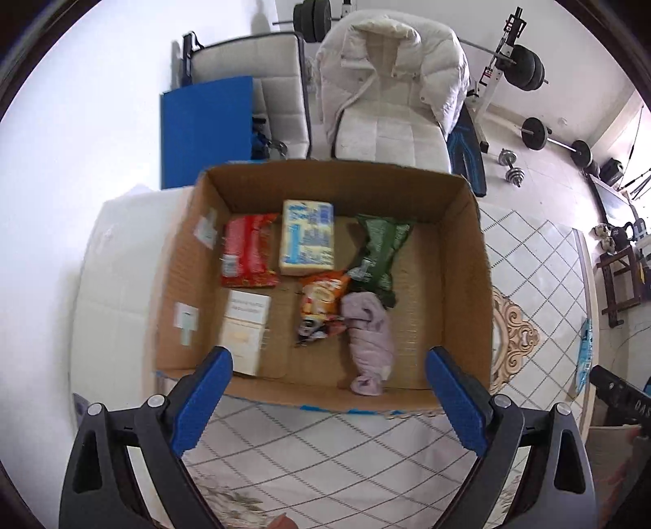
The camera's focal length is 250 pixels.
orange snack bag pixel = <322, 301>
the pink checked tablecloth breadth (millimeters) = Not found.
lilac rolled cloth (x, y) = <372, 346>
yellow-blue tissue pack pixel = <307, 238>
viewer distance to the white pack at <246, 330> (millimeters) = 294
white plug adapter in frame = No.
